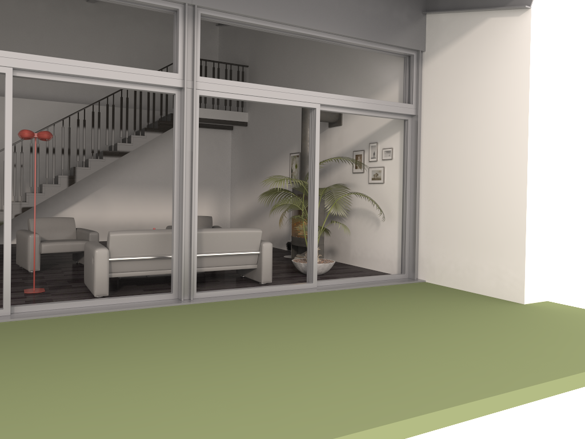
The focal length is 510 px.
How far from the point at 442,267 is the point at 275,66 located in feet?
19.7

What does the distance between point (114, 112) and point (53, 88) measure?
92.1 inches

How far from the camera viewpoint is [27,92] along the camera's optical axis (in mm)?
11377

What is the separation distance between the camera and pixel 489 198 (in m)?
5.84

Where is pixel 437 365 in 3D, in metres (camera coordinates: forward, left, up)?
(3.44, -0.99, -1.12)

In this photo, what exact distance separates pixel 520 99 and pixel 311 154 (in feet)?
7.85

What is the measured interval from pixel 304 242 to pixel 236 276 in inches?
63.8

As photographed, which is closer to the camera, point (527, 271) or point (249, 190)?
point (527, 271)

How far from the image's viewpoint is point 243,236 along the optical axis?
20.1 ft

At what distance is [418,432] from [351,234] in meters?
5.60

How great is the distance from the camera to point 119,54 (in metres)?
12.3

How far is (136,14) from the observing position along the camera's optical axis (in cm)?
1249

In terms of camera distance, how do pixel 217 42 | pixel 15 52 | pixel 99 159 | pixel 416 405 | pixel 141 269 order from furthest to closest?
1. pixel 217 42
2. pixel 99 159
3. pixel 141 269
4. pixel 15 52
5. pixel 416 405

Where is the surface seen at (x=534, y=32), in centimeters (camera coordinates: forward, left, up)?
(542, -259, 179)

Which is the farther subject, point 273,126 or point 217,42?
point 217,42

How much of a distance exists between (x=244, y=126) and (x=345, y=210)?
14.7 feet

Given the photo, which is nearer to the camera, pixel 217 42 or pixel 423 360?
pixel 423 360

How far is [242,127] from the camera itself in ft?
39.7

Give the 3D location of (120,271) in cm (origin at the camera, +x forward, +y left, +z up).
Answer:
(555, 189, -78)

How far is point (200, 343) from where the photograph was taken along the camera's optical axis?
12.6ft

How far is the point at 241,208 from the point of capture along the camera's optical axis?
39.7ft

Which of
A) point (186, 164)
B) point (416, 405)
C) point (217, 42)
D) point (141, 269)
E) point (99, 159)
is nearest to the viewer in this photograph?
point (416, 405)

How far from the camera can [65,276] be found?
6636 mm
